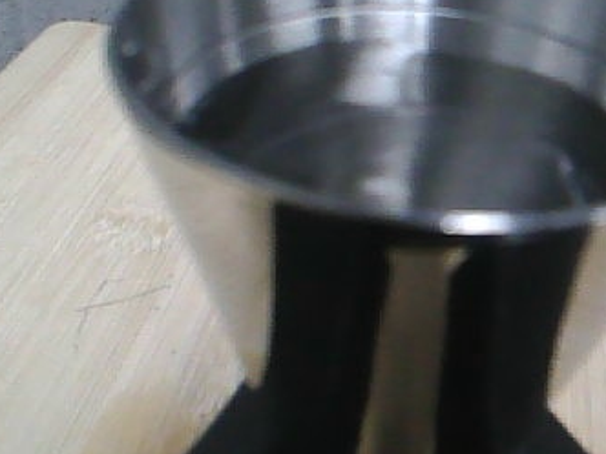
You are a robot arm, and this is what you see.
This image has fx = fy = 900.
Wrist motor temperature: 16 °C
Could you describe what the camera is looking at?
A shiny, silver metal container with an open top fills much of the view, reflecting its surroundings. It is in front of a pale, wood-like board with a few marks on it, and a bit of grey shows in the top left corner.
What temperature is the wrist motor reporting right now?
16 °C
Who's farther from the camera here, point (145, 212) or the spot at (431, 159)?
point (145, 212)
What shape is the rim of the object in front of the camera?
Round, like a circle
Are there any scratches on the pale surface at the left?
Yes, a few thin dark marks can be seen on it.
